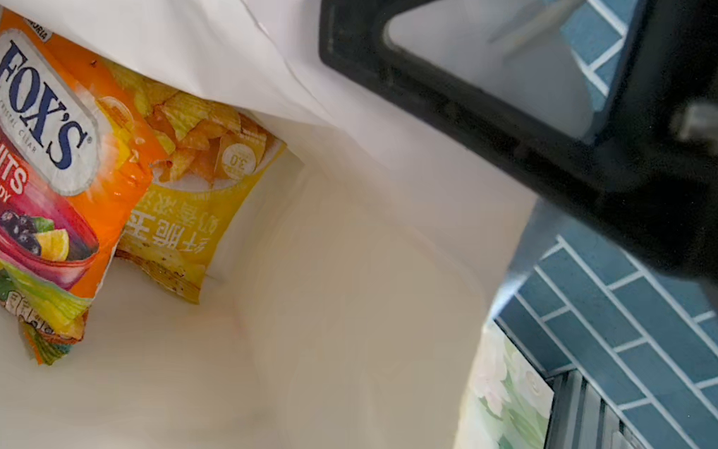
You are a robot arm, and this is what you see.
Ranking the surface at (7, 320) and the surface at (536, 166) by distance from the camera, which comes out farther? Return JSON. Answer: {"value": "surface at (7, 320)"}
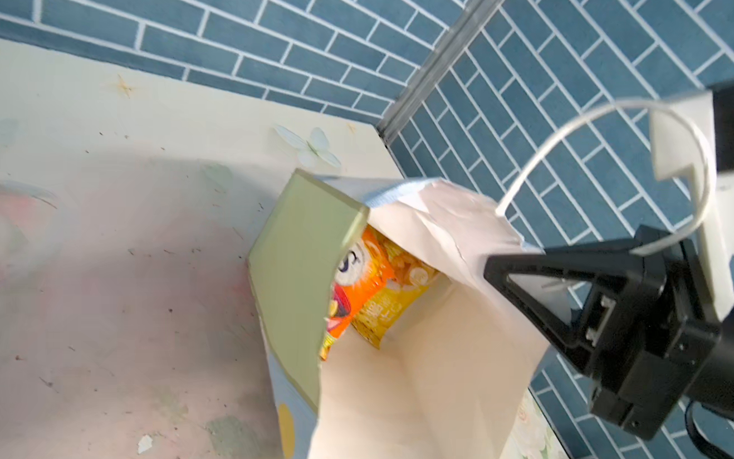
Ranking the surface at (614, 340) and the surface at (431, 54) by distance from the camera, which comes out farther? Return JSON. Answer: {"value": "surface at (431, 54)"}
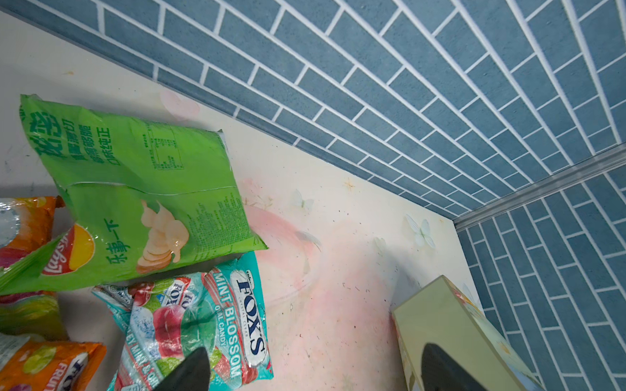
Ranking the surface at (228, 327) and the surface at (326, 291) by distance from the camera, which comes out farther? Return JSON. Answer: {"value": "surface at (326, 291)"}
